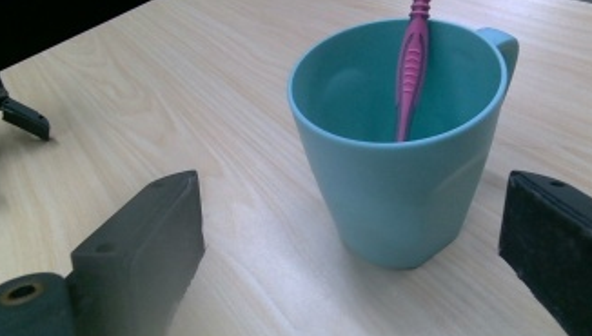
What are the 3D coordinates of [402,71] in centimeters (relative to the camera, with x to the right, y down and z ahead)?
(5.0, -4.5, 18.3)

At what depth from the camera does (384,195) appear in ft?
0.495

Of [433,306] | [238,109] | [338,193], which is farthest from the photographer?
[238,109]

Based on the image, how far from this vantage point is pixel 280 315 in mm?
205

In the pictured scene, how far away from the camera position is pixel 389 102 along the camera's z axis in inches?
8.27

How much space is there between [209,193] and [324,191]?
0.381 feet

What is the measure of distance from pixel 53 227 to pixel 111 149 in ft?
0.252

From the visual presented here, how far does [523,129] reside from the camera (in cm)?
25.2

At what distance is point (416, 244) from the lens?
184mm

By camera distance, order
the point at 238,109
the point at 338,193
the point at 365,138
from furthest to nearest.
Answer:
the point at 238,109
the point at 365,138
the point at 338,193

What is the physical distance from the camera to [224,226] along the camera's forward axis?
0.252 m

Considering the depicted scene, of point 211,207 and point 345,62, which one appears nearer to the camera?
point 345,62

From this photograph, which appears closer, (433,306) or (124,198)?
(433,306)

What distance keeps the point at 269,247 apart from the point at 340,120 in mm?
86

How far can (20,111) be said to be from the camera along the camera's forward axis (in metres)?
0.339

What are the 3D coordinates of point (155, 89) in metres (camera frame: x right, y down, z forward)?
(-0.133, -0.074, 0.382)

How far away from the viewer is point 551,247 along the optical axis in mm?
77

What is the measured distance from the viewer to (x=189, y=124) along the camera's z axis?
0.333m

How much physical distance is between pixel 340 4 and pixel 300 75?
0.288m

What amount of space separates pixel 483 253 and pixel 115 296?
18.9cm

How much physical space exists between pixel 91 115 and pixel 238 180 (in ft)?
0.620

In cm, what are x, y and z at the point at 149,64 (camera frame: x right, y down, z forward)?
(-15.2, -10.8, 42.0)

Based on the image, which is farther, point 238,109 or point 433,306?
point 238,109
